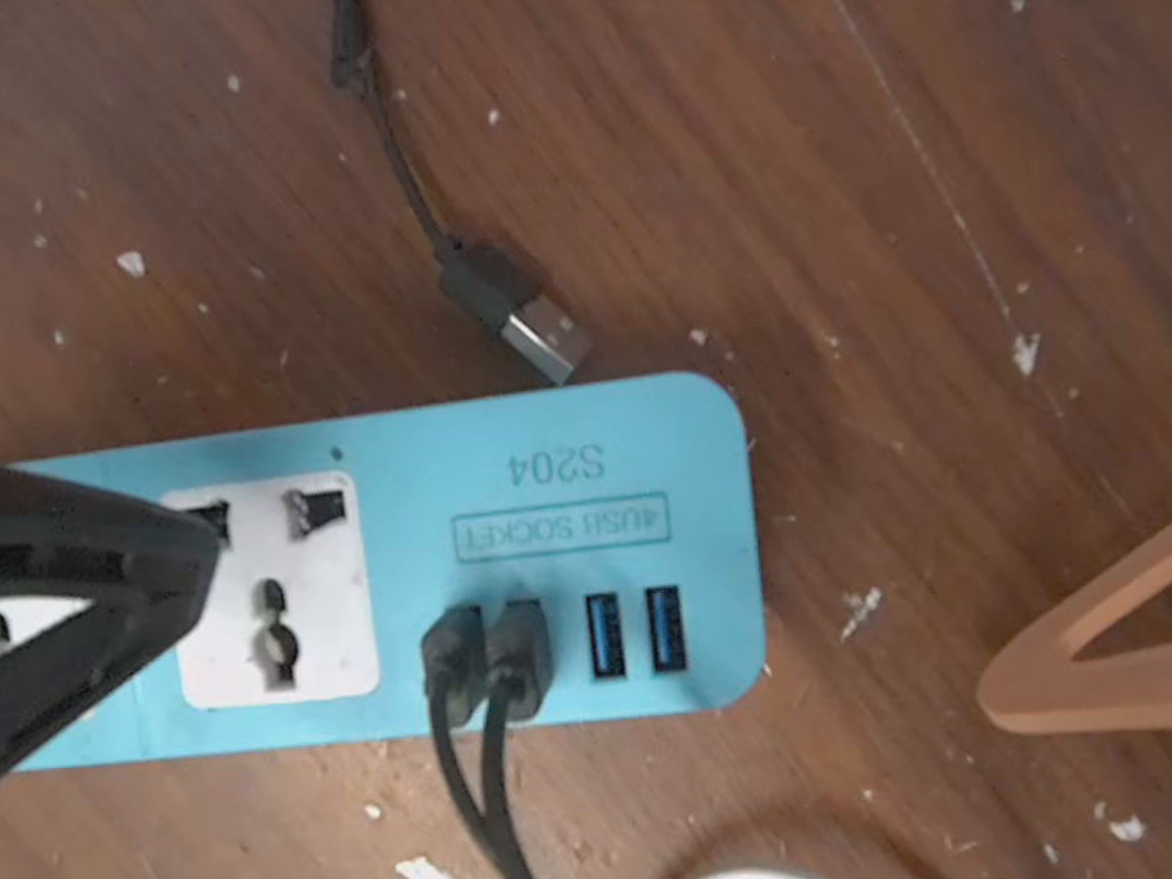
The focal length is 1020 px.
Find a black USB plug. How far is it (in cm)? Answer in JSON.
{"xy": [496, 288], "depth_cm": 18.1}
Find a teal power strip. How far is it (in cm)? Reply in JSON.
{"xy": [576, 498], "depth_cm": 14.9}
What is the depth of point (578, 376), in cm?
18.6
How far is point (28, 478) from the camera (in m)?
0.12
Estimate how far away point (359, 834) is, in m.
0.20
